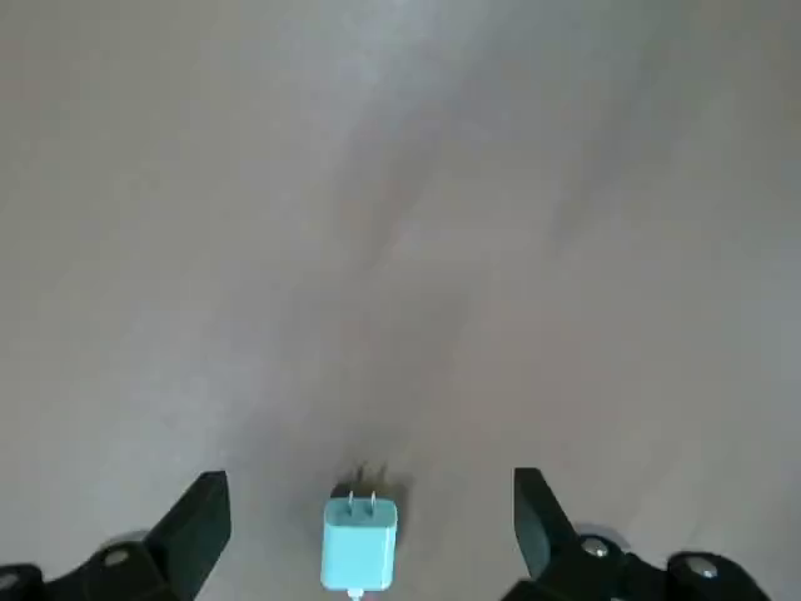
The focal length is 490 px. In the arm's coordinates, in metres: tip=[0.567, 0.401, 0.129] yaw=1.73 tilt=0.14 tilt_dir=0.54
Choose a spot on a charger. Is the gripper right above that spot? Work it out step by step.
Charger: pixel (359, 529)
Where the gripper would land: (376, 347)
Error right in the image ~ -0.012 m
Error up in the image ~ -0.098 m
Image right, in the arm's axes = (cos(yaw), sin(yaw)) = (cos(1.73), sin(1.73)) = (-0.159, 0.987)
Image up, in the arm's axes = (-sin(yaw), cos(yaw)) = (-0.987, -0.159)
Move = error right * image right + error up * image up = -0.012 * (-0.159, 0.987) + (-0.098) * (-0.987, -0.159) = (0.099, 0.004) m
Goal = tip + move = (0.567, 0.401) + (0.099, 0.004) = (0.666, 0.405) m
Distance to move = sqrt(0.099**2 + 0.004**2) = 0.099 m
Lined up (within 0.02 m)? 0.099 >= 0.02, so no
